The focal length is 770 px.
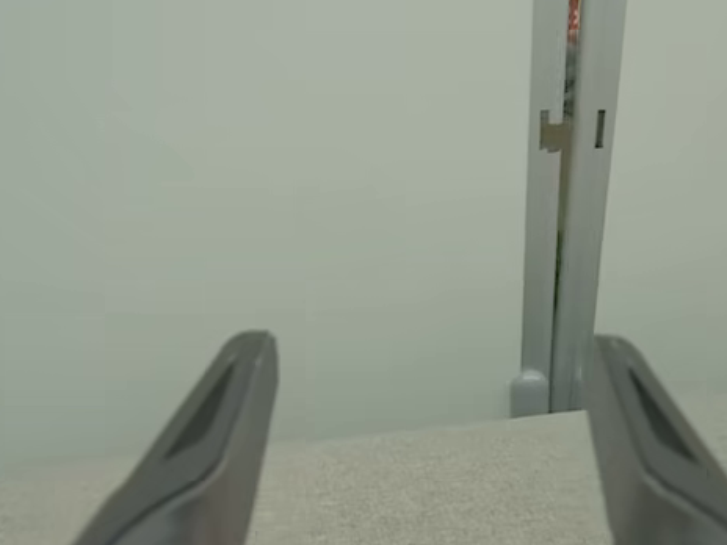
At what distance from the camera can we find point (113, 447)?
0.751 meters

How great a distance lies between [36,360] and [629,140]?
1.903 feet

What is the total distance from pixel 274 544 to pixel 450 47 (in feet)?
1.469

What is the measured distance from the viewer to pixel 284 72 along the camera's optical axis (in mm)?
646

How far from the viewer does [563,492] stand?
0.383 metres

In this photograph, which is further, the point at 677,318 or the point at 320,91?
the point at 677,318

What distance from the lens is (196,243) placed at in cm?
69.1

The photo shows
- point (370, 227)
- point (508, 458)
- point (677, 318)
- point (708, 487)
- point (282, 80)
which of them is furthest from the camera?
point (677, 318)

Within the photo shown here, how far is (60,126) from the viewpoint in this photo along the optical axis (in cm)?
64.4

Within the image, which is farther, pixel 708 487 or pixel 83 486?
pixel 83 486

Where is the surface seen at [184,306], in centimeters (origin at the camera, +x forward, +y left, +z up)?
(71.0, 16.3, -3.2)

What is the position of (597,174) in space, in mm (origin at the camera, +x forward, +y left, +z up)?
(706, -218, 91)

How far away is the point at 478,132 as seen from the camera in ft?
2.232

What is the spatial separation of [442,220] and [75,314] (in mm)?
343

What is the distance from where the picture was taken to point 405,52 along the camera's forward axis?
0.650 m

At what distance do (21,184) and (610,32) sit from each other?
1.692ft

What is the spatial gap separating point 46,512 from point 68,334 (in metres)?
0.325

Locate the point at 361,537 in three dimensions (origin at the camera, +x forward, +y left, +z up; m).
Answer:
(0.359, 0.001, -0.127)

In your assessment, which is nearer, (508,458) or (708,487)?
(708,487)

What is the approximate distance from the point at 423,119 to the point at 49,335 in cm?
39.0

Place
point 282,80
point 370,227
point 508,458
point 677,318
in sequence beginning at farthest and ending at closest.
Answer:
point 677,318 → point 370,227 → point 282,80 → point 508,458

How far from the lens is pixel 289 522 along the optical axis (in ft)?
1.234

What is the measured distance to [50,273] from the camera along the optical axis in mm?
687
